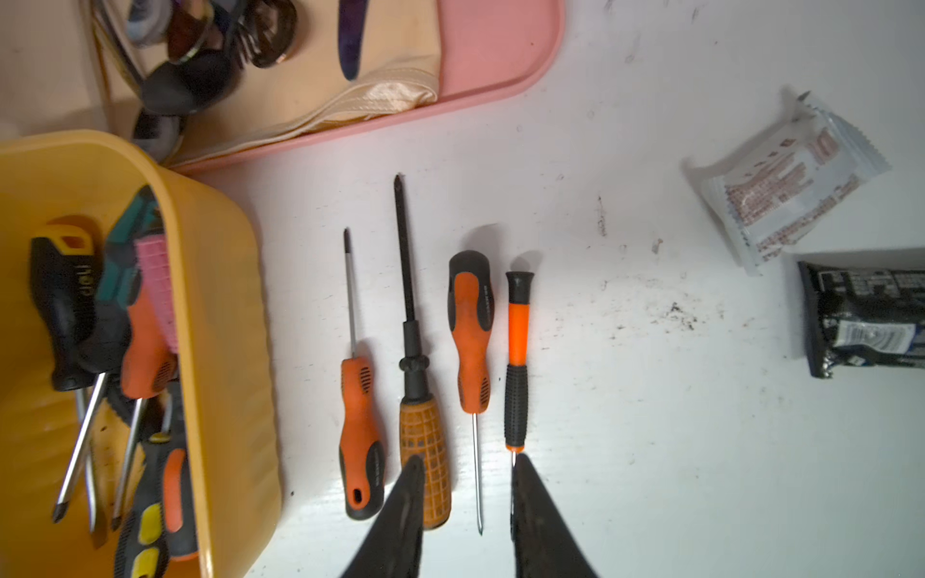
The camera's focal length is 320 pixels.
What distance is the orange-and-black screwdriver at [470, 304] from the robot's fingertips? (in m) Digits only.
0.084
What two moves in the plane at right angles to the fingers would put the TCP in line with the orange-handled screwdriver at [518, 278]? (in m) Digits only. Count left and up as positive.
[-0.029, +0.013]
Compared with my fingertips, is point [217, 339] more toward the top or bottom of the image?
top
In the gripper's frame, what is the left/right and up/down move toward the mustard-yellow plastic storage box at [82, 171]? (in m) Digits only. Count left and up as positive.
[+0.223, +0.059]
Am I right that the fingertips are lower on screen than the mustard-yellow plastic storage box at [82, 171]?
yes
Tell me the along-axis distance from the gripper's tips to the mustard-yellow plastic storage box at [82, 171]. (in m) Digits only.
0.132
